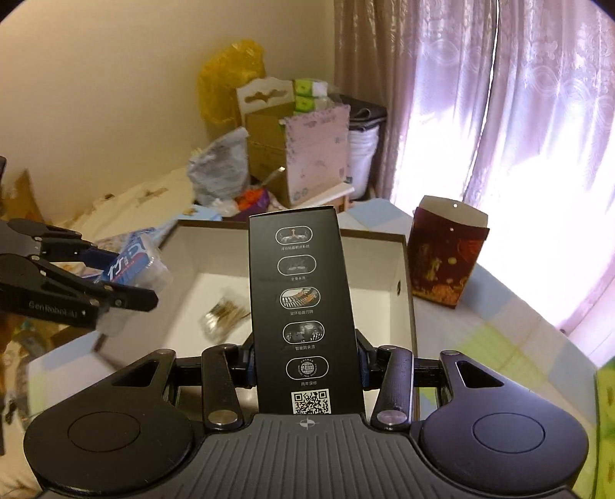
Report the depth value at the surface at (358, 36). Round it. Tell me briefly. Looking through the camera, the surface at (358, 36) is about 130 centimetres away.
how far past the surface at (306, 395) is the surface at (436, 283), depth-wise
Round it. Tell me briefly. With the surface at (306, 395) set to zero depth, the surface at (436, 283) sits at 30 centimetres.
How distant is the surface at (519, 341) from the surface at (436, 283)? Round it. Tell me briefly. Straight-line distance, the surface at (436, 283) to the surface at (519, 341): 19 centimetres.
